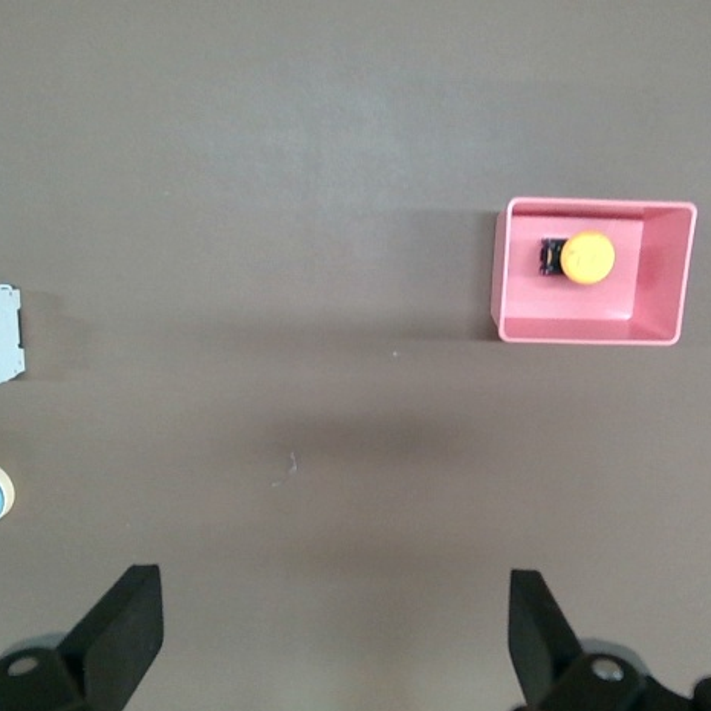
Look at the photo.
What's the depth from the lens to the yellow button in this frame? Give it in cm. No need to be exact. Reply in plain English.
From where the picture was taken, the yellow button is about 44 cm away.
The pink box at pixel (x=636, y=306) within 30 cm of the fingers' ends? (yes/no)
no
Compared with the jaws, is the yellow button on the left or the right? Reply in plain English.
To center on the yellow button, the arm must translate right.
